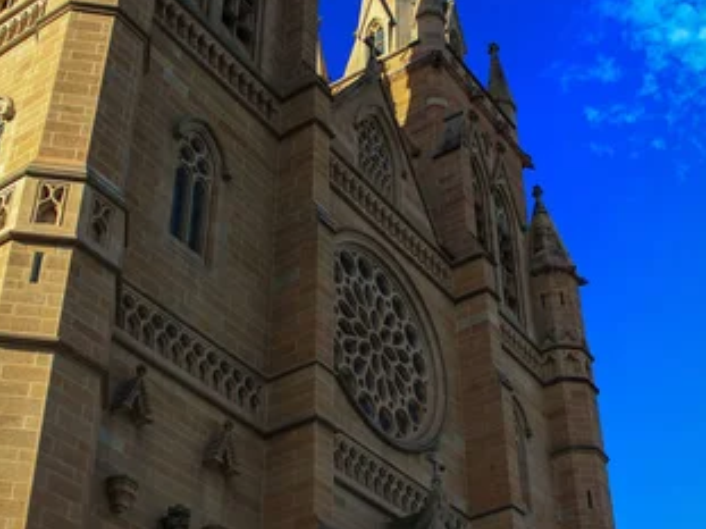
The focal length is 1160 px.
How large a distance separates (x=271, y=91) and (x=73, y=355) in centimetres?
912

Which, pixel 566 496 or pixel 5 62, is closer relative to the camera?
pixel 5 62

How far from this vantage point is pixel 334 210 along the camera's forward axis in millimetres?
22224

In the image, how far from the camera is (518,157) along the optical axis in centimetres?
3420

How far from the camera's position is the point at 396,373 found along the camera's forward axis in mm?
22771

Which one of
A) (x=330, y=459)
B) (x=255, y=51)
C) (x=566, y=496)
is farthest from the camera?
(x=566, y=496)

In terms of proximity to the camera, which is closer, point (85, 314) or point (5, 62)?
point (85, 314)

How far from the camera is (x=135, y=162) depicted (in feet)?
58.2

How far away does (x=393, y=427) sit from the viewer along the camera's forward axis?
71.2 feet

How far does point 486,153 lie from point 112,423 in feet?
62.7

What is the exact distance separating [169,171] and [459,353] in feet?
30.2

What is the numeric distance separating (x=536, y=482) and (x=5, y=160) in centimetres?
1466

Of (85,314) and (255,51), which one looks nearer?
(85,314)

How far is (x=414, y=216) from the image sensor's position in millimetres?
25791

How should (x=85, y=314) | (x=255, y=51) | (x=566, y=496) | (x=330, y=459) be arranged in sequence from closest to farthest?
1. (x=85, y=314)
2. (x=330, y=459)
3. (x=255, y=51)
4. (x=566, y=496)

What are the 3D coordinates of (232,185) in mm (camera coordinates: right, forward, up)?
(-2013, 19836, 1327)

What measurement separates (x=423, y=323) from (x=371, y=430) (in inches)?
180

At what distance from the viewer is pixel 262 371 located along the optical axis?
1857 centimetres

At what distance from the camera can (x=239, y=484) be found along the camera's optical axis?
16988 millimetres

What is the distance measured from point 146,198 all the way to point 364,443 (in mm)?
5684

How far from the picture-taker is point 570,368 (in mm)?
29059

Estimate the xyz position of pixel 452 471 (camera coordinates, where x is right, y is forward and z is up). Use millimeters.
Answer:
(1992, 22919, -4129)

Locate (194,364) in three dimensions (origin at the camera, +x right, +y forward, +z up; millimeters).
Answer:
(-2307, 17043, -1462)
